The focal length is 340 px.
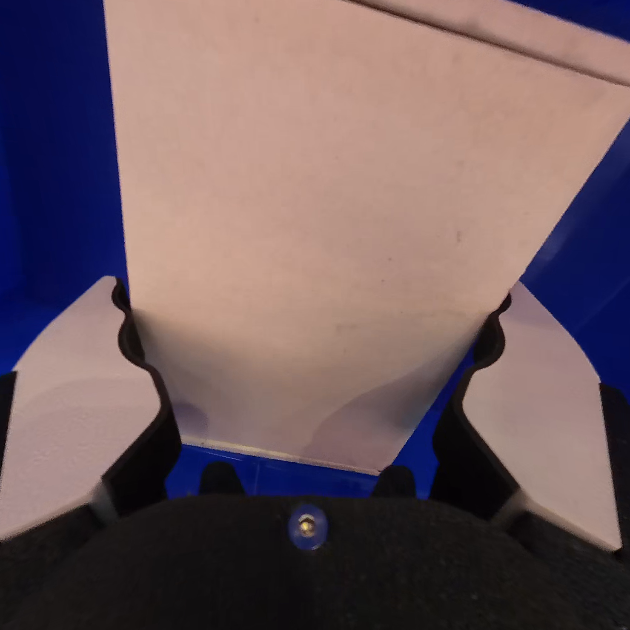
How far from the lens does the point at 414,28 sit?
56 mm

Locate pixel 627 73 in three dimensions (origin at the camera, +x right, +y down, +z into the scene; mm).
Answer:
(57, -45, 60)

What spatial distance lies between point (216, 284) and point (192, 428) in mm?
75

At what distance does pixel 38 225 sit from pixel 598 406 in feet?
0.67

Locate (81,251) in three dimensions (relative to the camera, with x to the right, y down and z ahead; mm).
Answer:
(-108, -30, 154)

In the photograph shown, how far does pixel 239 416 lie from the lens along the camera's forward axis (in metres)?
0.14

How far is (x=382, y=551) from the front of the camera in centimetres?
5.0

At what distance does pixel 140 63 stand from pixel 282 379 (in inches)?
3.77

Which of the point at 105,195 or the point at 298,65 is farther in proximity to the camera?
the point at 105,195

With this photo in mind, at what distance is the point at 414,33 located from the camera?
0.187 ft

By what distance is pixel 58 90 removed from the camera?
114 millimetres

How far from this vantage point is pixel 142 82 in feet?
0.21

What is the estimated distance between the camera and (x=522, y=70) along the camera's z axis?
6.0 cm

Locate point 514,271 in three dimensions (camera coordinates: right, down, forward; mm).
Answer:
(52, -12, 90)

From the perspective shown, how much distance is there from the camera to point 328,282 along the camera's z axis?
0.09 m

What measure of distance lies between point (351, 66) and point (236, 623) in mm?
87

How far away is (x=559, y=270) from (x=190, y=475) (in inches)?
7.03

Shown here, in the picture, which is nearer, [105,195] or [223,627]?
[223,627]

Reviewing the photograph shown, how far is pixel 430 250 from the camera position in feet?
0.28

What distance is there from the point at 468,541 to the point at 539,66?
0.08 metres
